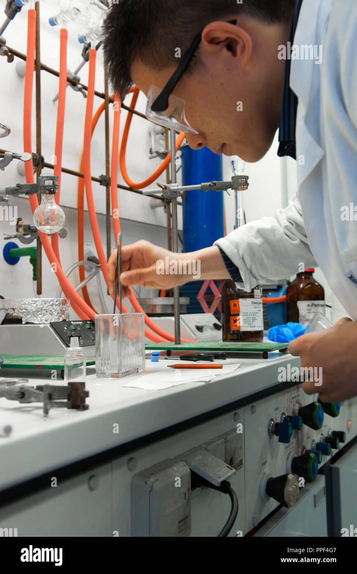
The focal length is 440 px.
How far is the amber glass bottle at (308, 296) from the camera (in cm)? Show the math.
Opposite edges: (306, 269), (306, 325)
Physical span ≈ 21.9 cm
Span in the image = 325 - 269 = 56 px
Distance = focal length * physical span / span in the image = 440 * 21.9 / 56 = 172.1 cm
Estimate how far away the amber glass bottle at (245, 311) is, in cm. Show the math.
Opposite edges: (230, 280), (230, 341)
Physical span ≈ 18.5 cm
Span in the image = 341 - 280 = 61 px
Distance = focal length * physical span / span in the image = 440 * 18.5 / 61 = 133.4 cm
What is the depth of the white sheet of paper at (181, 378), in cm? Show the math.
Opposite edges: (123, 385), (239, 366)
Physical span ≈ 18.8 cm
Span in the image = sqrt((239 - 123)^2 + (385 - 366)^2) = 118 px
Distance = focal length * physical span / span in the image = 440 * 18.8 / 118 = 70.1 cm
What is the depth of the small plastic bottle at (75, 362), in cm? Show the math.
Opposite edges: (75, 347), (75, 382)
Physical span ≈ 5.6 cm
Span in the image = 382 - 347 = 35 px
Distance = focal length * physical span / span in the image = 440 * 5.6 / 35 = 70.4 cm
